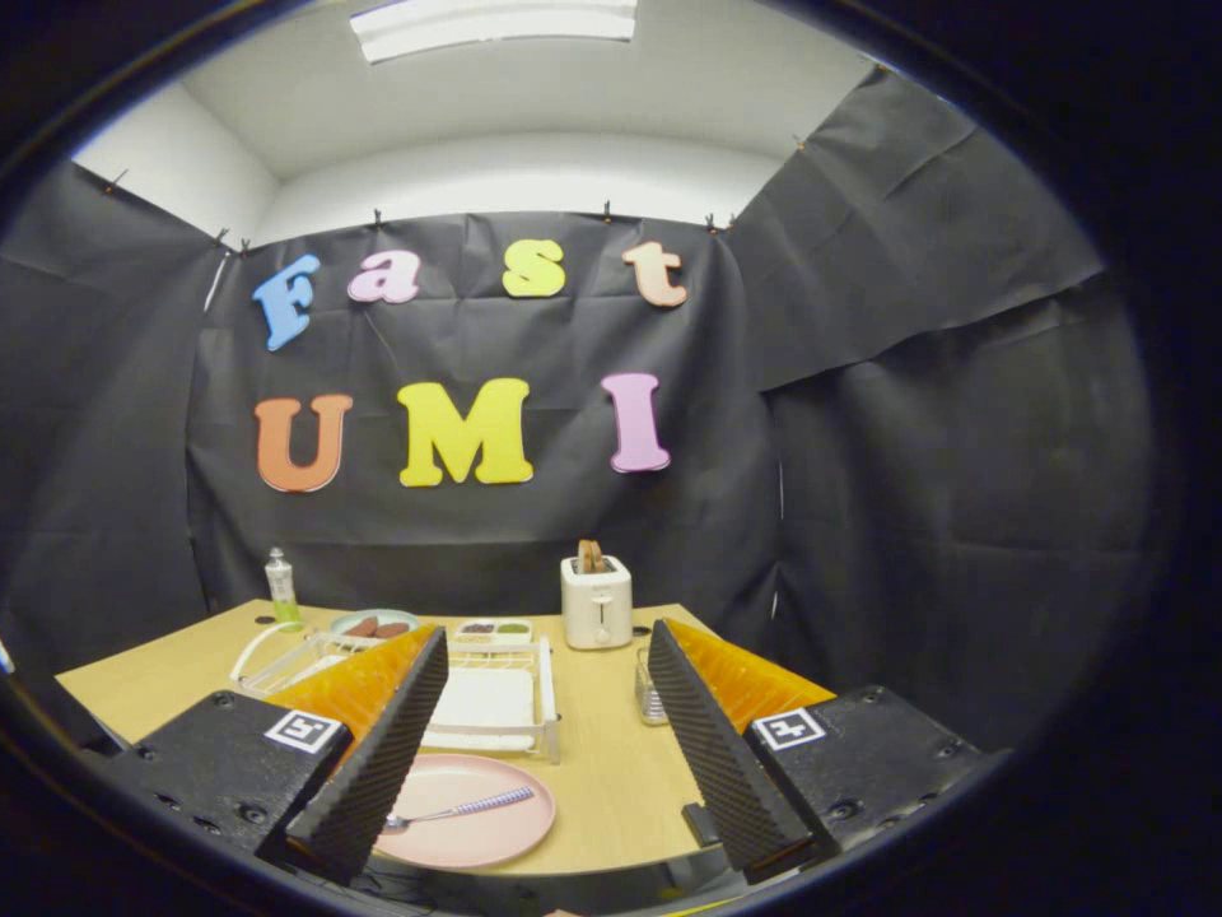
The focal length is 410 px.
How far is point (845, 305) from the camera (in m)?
0.669
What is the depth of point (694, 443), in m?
1.070
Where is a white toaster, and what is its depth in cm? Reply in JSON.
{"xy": [596, 601], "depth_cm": 68.4}
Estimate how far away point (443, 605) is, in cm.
98.3
